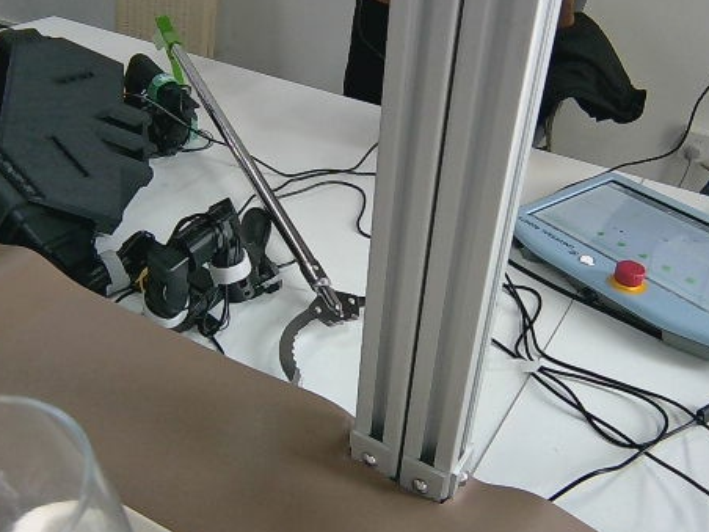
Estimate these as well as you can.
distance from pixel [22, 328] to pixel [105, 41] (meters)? Somewhere around 0.982 meters.
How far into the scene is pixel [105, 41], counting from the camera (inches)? The camera is 53.3 inches from pixel [105, 41].
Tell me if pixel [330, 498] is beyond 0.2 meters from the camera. Yes
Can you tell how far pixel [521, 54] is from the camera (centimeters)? 27.3 centimeters from the camera.
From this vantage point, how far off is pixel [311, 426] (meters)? The depth is 0.456 meters.
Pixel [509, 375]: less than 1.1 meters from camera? Yes
